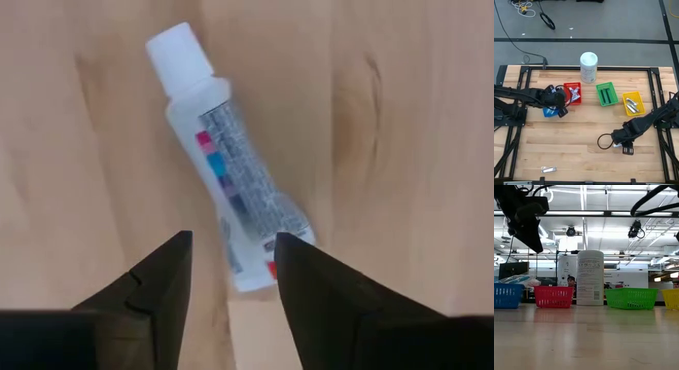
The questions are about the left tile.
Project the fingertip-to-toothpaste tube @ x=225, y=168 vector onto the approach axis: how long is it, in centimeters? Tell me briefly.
The toothpaste tube @ x=225, y=168: 1.3 centimeters.
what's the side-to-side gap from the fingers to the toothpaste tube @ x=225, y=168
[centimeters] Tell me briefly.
Just about 0.5 centimeters left.
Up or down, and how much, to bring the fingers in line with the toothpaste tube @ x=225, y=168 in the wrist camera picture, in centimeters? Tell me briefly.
Just 2.1 centimeters up.
